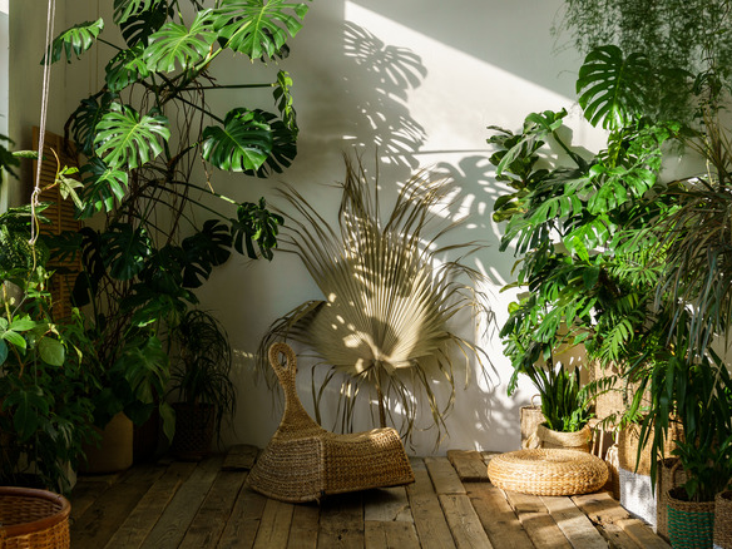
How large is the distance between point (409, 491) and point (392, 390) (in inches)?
33.0

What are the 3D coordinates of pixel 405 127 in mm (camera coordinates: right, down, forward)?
(217, -806, 4809)

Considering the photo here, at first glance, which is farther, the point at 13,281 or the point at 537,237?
the point at 537,237

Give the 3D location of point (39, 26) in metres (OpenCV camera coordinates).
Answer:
(-1.48, -1.12, 4.02)

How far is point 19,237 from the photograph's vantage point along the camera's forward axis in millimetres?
3083

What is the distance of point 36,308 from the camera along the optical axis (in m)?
3.27

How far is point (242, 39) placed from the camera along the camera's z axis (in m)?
3.71

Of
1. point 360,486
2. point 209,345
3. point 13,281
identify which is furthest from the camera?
point 209,345

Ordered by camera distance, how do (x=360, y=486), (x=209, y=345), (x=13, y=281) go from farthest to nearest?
(x=209, y=345) → (x=360, y=486) → (x=13, y=281)

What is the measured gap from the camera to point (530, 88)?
15.8ft

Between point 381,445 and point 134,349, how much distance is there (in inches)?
45.3

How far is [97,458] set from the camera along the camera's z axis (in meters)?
4.26

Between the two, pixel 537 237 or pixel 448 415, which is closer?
pixel 537 237

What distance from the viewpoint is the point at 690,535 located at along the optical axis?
3.02 m

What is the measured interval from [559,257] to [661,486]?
3.75 feet

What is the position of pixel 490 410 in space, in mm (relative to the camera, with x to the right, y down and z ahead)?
(687, 749, 4830)

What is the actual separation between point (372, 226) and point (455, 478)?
1.40 metres

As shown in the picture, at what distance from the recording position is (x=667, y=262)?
2.88 meters

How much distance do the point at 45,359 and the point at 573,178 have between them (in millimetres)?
2335

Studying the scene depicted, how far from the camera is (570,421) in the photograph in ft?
13.9

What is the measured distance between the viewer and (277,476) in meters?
3.88

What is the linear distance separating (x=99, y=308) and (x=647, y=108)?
3.02 m

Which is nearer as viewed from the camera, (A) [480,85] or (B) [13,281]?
(B) [13,281]
